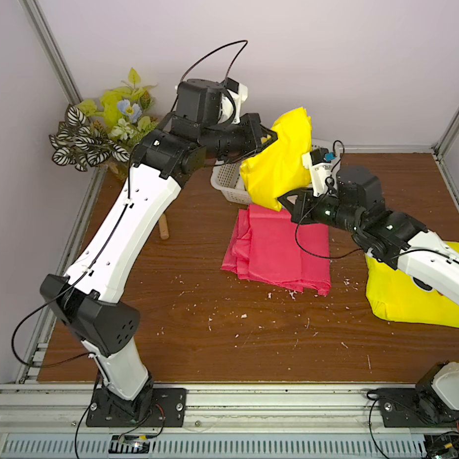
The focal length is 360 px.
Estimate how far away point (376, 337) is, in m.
0.84
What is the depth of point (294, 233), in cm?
65.9
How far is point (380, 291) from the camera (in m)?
0.90
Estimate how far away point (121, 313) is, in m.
0.52
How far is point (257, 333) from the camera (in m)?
0.85
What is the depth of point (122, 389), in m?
0.61
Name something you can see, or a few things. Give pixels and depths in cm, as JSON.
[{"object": "aluminium front rail", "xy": [215, 423], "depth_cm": 73.6}]
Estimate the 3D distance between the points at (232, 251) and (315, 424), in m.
0.42
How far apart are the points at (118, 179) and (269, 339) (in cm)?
66.9
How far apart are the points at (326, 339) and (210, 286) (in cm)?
31.1
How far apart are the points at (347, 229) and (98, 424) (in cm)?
64.5
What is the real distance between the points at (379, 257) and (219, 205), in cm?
61.1
